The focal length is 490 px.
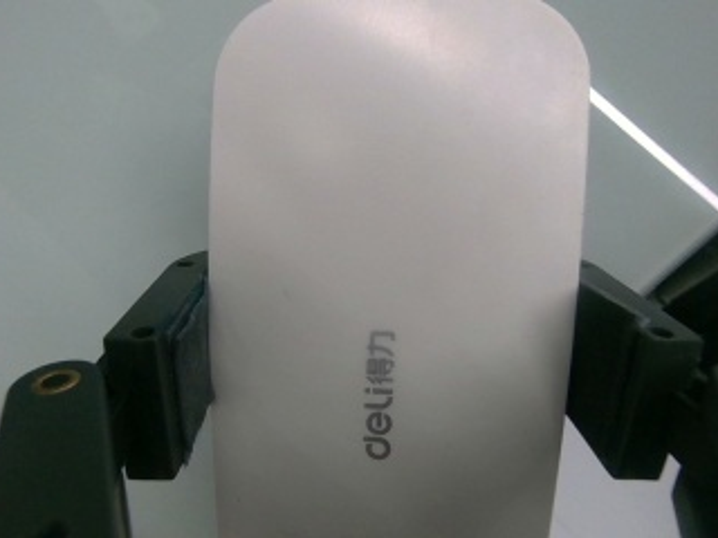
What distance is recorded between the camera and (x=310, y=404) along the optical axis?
88mm

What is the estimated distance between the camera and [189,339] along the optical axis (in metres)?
0.077

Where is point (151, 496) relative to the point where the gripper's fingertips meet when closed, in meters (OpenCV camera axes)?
(-0.068, 0.064, 0.035)

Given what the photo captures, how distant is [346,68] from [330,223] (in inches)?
1.04

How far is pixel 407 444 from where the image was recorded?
8.9 centimetres

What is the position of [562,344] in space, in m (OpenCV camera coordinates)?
(0.036, 0.013, 0.088)

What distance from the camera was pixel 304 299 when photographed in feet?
0.282

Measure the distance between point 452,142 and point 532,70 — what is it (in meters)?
0.018

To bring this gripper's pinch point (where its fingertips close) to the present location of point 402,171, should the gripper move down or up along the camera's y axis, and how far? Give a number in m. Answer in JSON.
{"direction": "up", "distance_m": 0.023}

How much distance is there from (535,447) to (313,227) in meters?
0.057

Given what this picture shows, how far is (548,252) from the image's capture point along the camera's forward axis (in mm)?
86

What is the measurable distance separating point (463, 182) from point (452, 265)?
14 millimetres

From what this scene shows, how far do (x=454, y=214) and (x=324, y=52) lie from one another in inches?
1.39

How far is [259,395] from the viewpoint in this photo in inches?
3.51

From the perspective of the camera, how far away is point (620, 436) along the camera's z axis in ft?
0.253

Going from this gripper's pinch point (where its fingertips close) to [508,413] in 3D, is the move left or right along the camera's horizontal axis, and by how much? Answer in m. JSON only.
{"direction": "right", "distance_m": 0.023}

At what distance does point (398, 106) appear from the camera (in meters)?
0.083

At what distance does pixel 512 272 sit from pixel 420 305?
0.67 inches

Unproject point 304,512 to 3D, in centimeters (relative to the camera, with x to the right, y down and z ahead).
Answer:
(-1.1, 4.6, 9.2)

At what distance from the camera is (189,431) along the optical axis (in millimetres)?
77

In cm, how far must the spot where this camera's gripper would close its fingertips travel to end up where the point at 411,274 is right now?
2.8

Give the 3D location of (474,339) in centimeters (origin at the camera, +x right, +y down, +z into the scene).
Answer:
(2.0, 1.2, 8.7)
